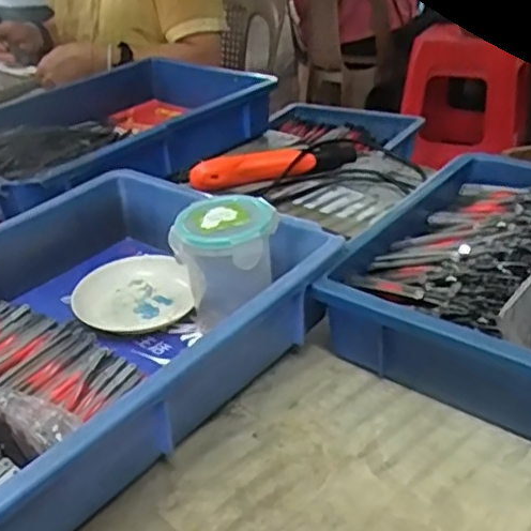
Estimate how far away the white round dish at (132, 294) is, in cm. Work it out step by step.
Edge pixels: (70, 308), (190, 283)
Real span ≈ 11.1 cm
Apparent span = √((190 - 70)² + (308 - 283)²) = 123 px
Focal length ≈ 690 px
Distance = focal length · real span / apparent span = 690 · 11.1 / 123 = 62.3 cm
